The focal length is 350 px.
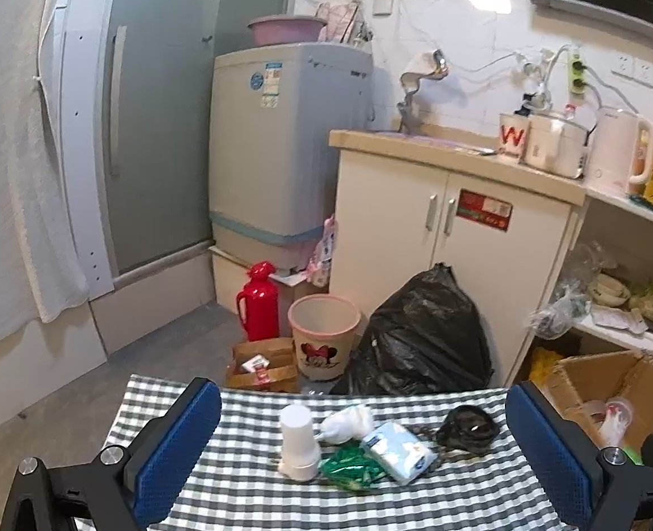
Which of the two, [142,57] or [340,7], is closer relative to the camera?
[142,57]

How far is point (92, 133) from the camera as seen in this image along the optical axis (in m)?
0.881

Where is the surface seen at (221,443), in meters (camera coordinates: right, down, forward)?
(-0.131, 0.211, 0.368)

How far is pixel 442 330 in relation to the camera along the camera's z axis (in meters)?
0.861

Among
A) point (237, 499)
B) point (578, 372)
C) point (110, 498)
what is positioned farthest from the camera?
point (578, 372)

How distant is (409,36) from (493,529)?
1495mm

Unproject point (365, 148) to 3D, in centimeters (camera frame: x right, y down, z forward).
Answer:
(10.7, -33.9, 96.5)

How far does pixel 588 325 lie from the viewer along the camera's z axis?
74.5 cm

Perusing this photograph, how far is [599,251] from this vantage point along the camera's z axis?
765 mm

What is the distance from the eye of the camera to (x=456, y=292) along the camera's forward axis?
855mm

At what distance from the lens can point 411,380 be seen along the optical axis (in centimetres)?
87.6

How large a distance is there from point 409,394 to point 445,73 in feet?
3.358

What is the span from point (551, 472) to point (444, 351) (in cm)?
85.2

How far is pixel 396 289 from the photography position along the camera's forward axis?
106.7cm

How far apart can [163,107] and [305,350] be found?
99.4 cm

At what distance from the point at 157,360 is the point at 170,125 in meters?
0.873

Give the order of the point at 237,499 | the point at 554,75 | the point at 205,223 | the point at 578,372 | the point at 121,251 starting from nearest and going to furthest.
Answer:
the point at 237,499 < the point at 578,372 < the point at 554,75 < the point at 121,251 < the point at 205,223

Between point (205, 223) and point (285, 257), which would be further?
point (205, 223)

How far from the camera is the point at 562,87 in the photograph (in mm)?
870

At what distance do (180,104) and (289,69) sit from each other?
48.0 centimetres

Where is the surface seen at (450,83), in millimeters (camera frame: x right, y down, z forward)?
(445, -691, 1119)

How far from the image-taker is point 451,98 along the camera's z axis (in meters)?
1.141

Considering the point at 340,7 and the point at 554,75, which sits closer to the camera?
the point at 554,75
